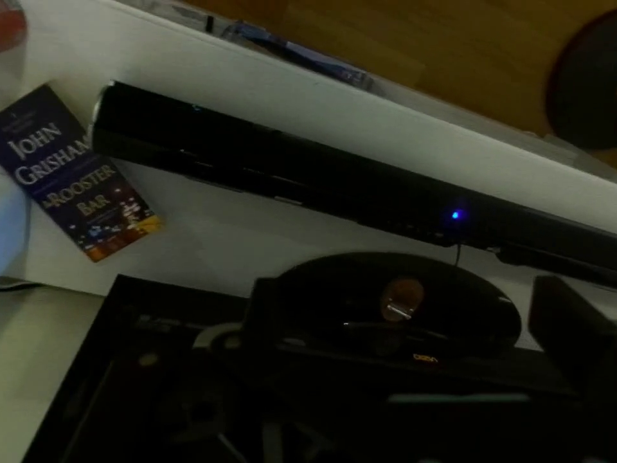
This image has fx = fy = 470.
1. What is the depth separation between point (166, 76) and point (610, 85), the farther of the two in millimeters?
667
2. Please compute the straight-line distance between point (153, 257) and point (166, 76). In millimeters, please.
236
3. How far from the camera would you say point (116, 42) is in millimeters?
499
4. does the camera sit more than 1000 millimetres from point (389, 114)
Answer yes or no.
No.
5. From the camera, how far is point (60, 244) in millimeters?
608
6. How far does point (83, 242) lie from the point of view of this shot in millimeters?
591
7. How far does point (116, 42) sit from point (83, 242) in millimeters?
244
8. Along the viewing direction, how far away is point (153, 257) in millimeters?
627
